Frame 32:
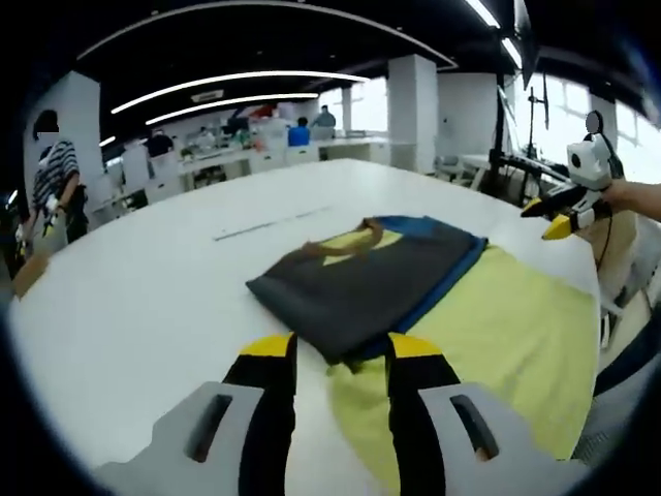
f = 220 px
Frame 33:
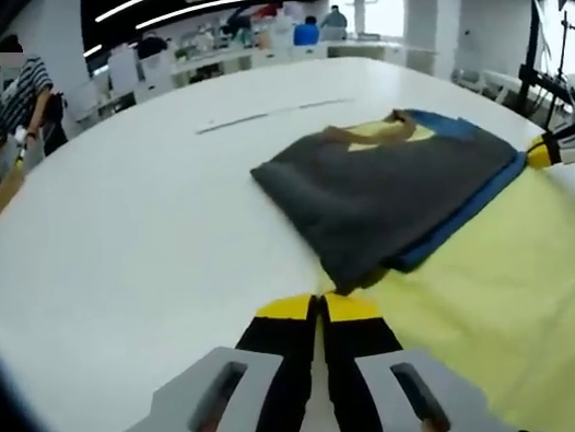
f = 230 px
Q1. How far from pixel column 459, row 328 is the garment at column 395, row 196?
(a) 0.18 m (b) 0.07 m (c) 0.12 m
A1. c

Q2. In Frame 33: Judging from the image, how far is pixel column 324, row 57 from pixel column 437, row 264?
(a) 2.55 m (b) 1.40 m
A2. a

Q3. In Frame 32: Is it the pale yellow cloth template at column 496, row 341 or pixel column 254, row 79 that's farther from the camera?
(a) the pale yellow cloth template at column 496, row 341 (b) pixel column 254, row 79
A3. b

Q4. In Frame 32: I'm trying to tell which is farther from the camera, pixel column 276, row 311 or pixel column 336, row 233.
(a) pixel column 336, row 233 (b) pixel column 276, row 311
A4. a

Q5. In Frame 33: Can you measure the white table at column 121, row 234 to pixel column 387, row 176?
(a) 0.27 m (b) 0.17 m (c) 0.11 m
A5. a

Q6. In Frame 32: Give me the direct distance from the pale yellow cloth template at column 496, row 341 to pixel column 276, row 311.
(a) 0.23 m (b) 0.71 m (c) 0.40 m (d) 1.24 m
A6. a

